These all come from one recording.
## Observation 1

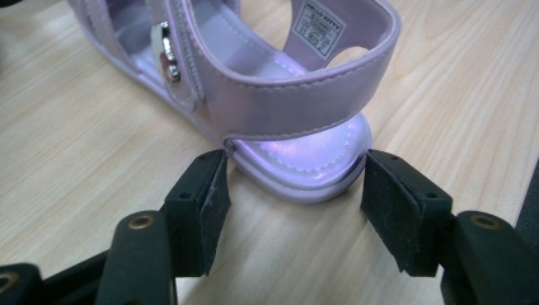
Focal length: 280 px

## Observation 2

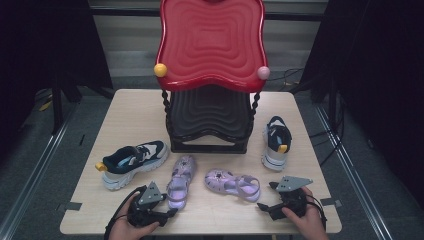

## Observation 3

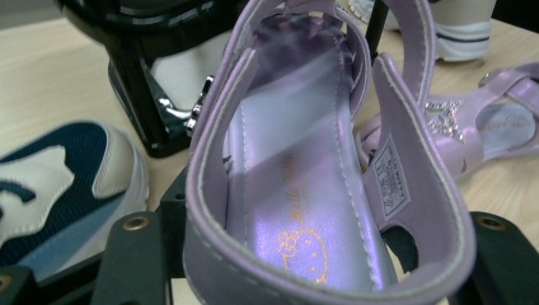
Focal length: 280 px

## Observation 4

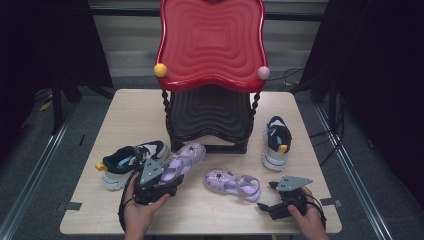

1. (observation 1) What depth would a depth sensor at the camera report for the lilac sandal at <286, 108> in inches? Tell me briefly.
I'd estimate 2.7 inches.
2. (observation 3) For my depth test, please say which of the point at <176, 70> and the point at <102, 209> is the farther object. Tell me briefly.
I'd go with the point at <176, 70>.
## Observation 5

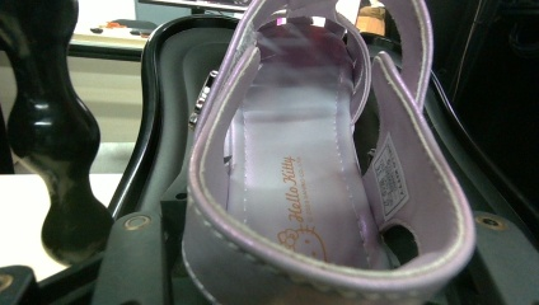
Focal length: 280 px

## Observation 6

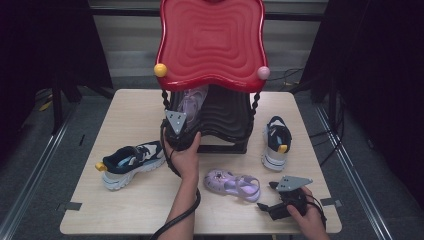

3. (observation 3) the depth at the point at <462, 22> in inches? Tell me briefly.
Around 12.1 inches.
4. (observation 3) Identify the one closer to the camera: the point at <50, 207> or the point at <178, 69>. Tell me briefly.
It looks like the point at <50, 207> is nearer.
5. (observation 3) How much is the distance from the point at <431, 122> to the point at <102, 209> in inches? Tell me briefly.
Roughly 8.3 inches in a straight line.
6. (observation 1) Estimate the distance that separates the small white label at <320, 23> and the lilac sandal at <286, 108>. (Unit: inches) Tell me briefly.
~2.0 inches
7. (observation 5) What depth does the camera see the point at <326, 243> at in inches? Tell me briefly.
Maybe 3.3 inches.
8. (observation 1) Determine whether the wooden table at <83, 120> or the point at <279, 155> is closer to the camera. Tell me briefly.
That's the point at <279, 155>.
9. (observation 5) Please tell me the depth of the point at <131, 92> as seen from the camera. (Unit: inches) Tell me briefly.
48.3 inches from the camera.
